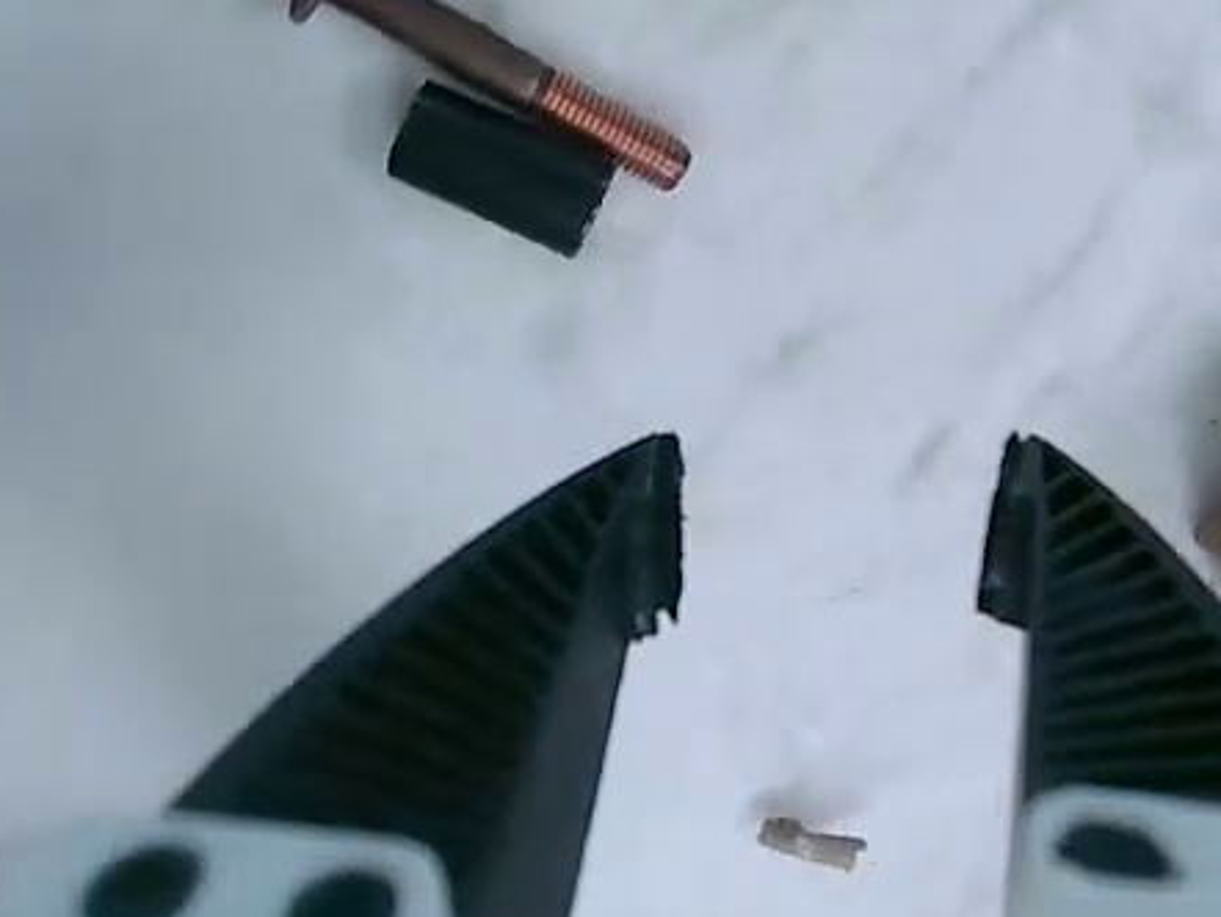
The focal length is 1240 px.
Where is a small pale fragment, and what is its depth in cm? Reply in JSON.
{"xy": [810, 835], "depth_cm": 23.7}
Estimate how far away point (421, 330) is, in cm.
21.8
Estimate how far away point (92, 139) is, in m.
0.210
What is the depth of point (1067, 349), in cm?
22.5
